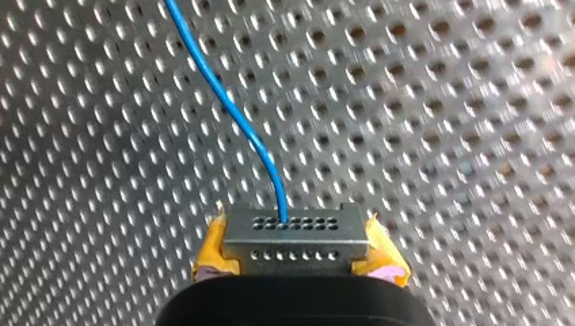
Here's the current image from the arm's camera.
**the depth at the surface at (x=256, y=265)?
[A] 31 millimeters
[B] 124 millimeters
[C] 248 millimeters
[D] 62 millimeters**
[B] 124 millimeters

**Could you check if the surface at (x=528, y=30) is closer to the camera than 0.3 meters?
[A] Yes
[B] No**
[A] Yes

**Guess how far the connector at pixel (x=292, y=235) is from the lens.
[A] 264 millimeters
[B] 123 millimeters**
[B] 123 millimeters

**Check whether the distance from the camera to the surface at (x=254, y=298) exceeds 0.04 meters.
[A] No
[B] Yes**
[B] Yes

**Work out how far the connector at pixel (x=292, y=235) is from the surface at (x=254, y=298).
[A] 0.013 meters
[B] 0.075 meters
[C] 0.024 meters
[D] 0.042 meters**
[D] 0.042 meters

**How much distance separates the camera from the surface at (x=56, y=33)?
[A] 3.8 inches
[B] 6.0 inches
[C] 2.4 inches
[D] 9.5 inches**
[D] 9.5 inches

